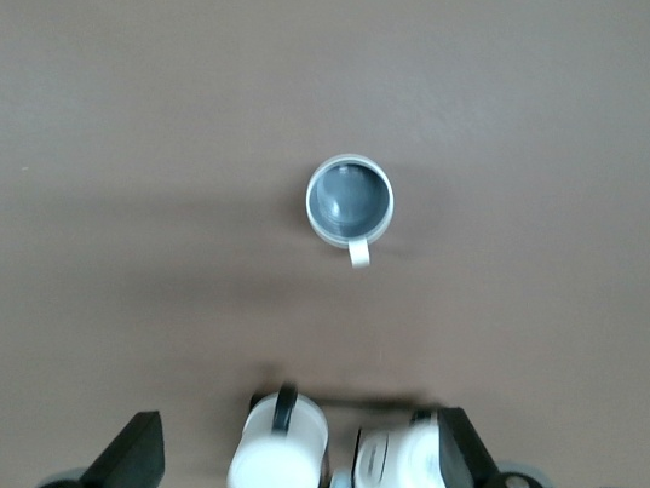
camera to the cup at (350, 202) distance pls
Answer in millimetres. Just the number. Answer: 522
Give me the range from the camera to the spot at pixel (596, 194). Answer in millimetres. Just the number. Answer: 516
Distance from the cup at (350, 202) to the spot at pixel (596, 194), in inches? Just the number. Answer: 10.8
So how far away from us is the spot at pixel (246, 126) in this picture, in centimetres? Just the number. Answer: 52.1
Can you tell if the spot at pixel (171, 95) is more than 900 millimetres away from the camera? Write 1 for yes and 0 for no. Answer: 0
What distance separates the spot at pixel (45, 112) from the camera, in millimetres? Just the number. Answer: 528
